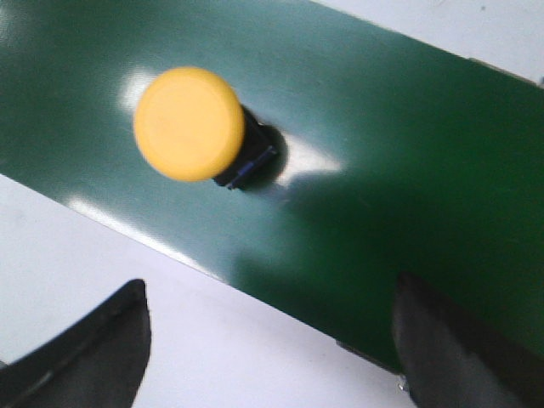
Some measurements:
**Question:** is it lined up with the yellow button within 1.5 inches or not
Return JSON.
**Answer:** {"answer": false}

